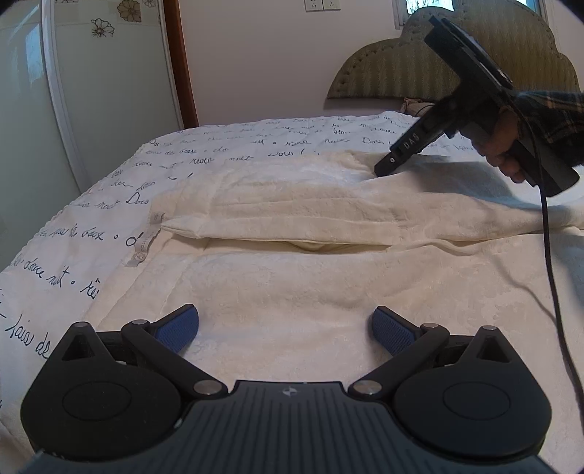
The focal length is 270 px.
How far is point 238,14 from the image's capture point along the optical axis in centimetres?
101.7

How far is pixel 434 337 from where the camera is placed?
0.272ft

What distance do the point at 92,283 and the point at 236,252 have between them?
0.429 ft

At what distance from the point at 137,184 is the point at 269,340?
13.27 inches

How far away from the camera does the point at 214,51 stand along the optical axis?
1153 mm

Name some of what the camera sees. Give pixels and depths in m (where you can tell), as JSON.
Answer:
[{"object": "pillow", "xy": [416, 107], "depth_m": 1.032}, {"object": "cream towel", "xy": [292, 284], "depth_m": 0.152}, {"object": "glass wardrobe door", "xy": [91, 109]}, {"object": "padded green headboard", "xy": [438, 65], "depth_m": 1.003}, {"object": "black cable", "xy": [548, 255]}]

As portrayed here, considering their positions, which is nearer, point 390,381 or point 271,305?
point 390,381

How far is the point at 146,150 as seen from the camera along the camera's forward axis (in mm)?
530

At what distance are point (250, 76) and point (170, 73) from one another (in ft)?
1.438

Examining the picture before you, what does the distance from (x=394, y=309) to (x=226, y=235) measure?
0.122 meters

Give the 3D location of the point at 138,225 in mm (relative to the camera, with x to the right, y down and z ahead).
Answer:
(-154, -20, 250)

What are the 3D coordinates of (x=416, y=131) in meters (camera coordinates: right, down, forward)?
(0.102, -0.091, 0.189)

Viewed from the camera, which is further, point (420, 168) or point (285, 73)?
point (285, 73)

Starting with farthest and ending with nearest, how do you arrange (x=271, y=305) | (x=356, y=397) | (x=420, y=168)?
1. (x=420, y=168)
2. (x=271, y=305)
3. (x=356, y=397)

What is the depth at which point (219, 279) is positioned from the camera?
158 millimetres

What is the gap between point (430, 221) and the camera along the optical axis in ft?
0.592

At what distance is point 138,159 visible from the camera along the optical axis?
0.455 metres

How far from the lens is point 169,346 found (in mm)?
105
